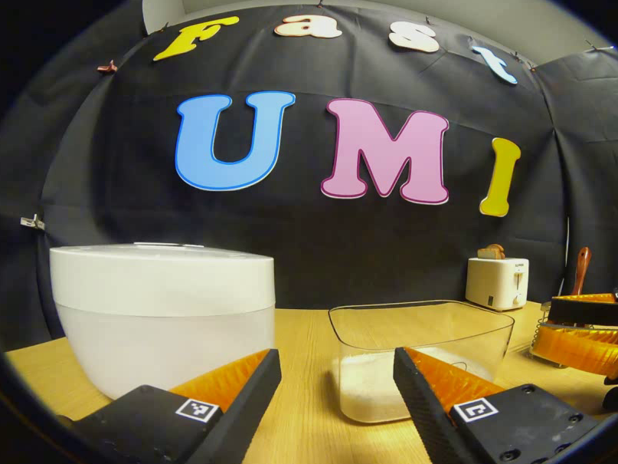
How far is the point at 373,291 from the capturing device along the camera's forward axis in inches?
26.00

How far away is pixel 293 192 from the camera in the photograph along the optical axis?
0.605 m

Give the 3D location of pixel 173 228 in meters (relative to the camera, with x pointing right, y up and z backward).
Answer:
(-0.371, 0.015, -0.600)

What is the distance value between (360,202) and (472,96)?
0.617 meters

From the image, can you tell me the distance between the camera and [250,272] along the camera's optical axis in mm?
205

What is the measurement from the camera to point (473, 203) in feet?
2.037

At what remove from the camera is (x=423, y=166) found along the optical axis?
59.3cm

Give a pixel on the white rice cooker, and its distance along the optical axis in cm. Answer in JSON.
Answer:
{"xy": [161, 305], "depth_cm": 16.3}

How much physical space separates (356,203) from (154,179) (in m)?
0.560

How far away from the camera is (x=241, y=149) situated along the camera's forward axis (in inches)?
22.78

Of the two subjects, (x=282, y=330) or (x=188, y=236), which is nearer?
(x=282, y=330)

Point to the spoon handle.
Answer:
(581, 271)

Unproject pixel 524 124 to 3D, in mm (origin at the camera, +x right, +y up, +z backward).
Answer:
(761, 472, -550)

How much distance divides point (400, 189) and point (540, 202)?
22.17 inches

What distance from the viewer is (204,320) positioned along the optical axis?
0.180 metres

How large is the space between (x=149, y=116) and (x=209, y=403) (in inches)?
31.58

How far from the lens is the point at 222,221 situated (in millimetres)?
606

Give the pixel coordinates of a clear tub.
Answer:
(422, 343)

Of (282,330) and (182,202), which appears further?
(182,202)
